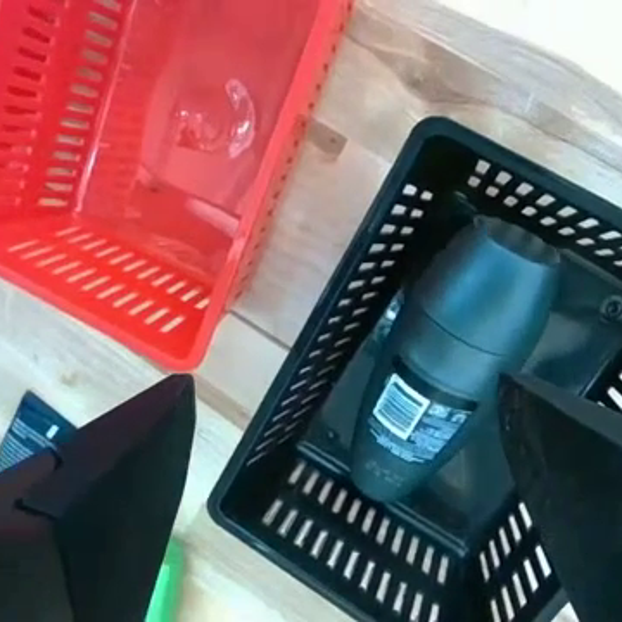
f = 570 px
Question: hand lined up w/ the dark grey bottle at (474, 311) to within 28 mm? Yes or no?
Answer: no

Question: The black basket at (401, 567) is the target. How far do I shift sideways and vertically to align? Measure in millimeters. Use signs: + is right and down.
Answer: (26, 111)

Question: Is the red basket at (140, 104) to the gripper's left or to its right?
Answer: left

Question: From the fingertips, how far forward (along the gripper axis) is the black basket at (401, 567)? Measure in millimeters.
Answer: 69

Question: How much approach distance remains between the fingertips and the red basket at (140, 104)? Measure in millimeters.
Answer: 155

Question: In the wrist-mounted camera's picture, how far above or below the tool's aim does the red basket at (140, 104) appear? Measure in millimeters. Count down as positive.
Answer: -53

